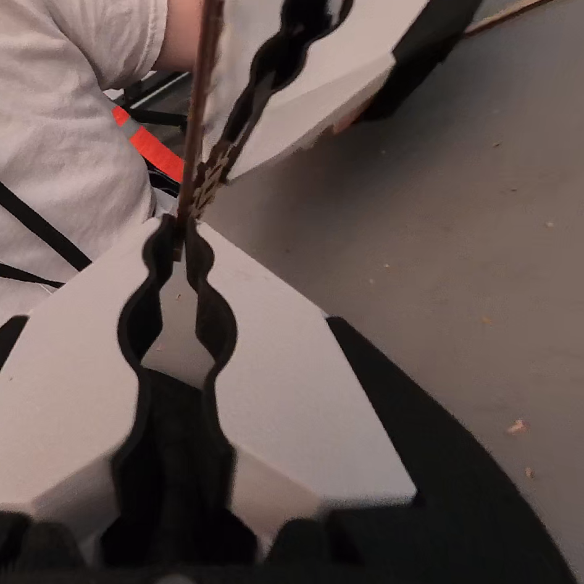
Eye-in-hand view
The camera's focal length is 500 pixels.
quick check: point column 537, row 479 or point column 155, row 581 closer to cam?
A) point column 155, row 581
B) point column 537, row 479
A
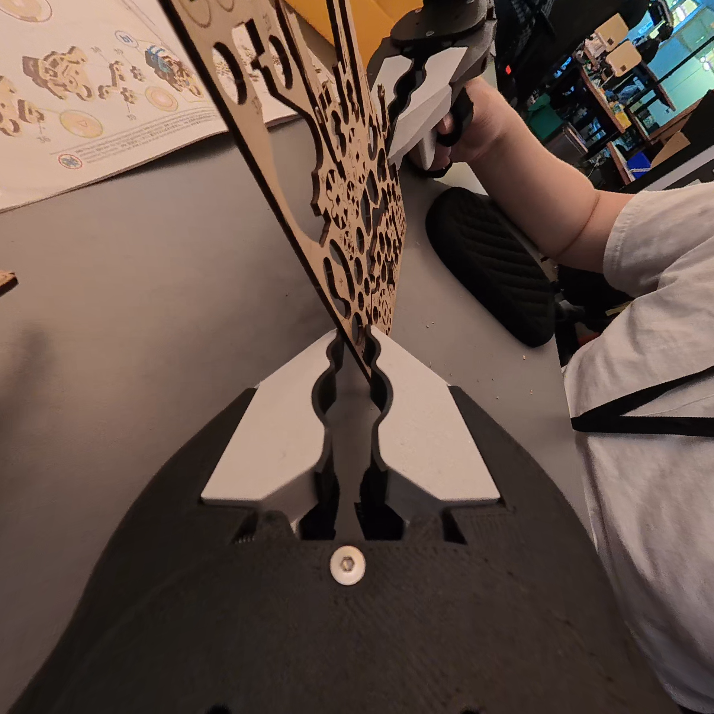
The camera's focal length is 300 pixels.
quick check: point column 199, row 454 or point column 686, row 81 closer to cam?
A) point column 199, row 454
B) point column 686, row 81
A
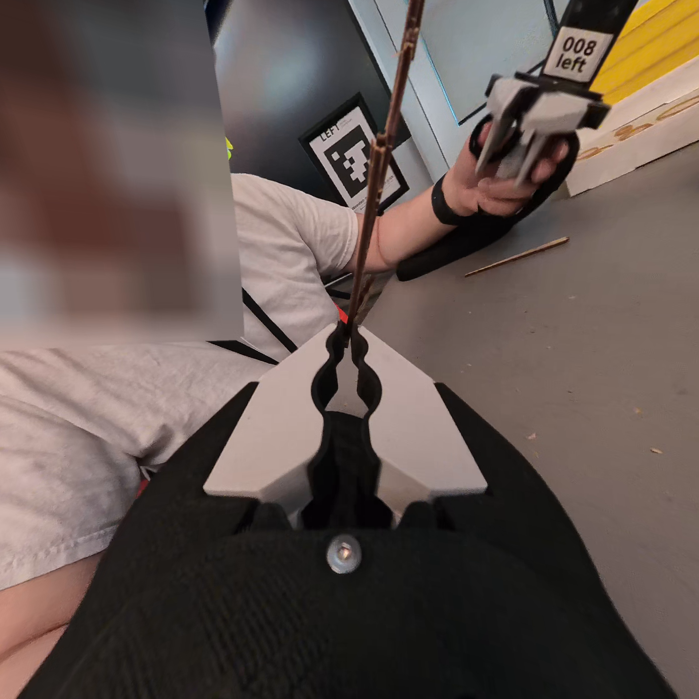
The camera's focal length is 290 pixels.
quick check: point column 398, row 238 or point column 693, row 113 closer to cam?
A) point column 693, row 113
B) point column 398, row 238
A
